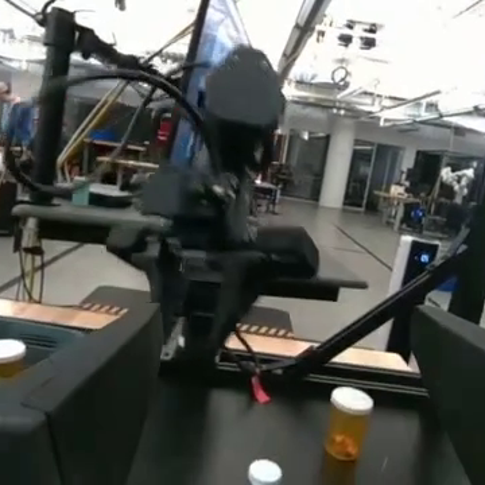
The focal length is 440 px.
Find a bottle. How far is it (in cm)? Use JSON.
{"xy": [349, 399], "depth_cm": 48.1}
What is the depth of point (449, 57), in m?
4.740
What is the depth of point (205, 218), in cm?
35.2
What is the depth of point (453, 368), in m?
0.088
